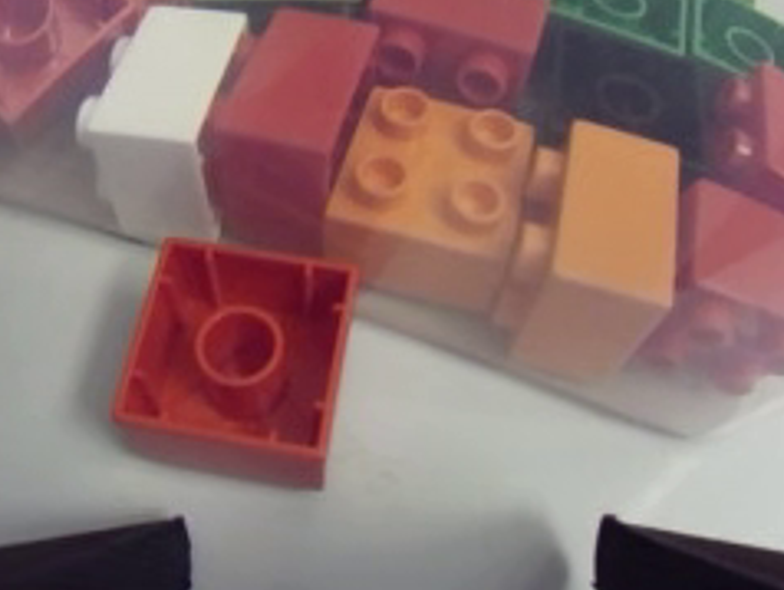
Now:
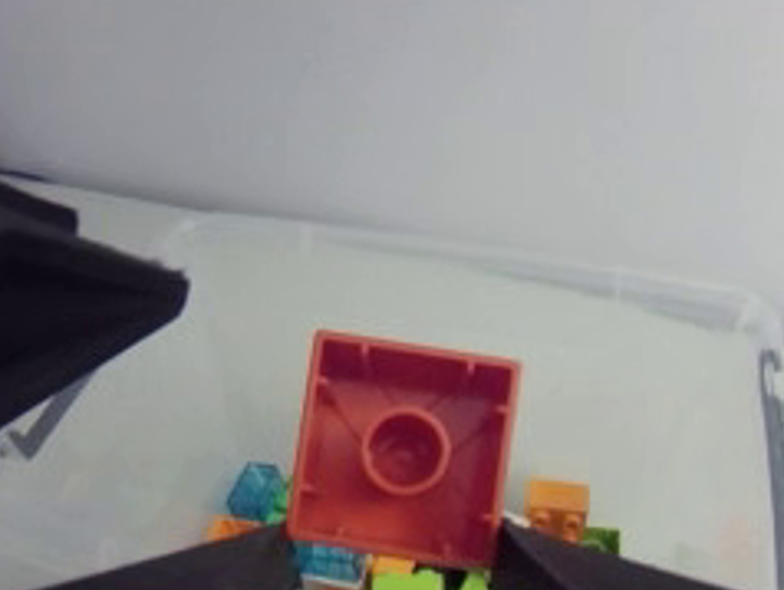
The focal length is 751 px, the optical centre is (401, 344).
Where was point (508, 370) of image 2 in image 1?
moved
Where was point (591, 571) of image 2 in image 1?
on the gripper
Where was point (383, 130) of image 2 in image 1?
out of view
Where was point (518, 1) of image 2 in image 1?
out of view
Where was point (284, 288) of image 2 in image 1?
out of view
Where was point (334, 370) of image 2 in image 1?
moved
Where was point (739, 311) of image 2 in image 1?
out of view
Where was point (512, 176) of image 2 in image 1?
out of view
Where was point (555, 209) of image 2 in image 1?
out of view
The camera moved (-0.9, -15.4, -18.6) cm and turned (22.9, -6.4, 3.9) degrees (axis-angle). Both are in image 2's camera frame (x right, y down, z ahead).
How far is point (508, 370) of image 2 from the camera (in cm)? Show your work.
In image 1: it moved, so can't triangulate
Depth by eye ≈ 11.0 cm
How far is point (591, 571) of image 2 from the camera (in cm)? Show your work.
In image 1: it moves with the camera, so can't triangulate
Depth by eye ≈ 7.5 cm
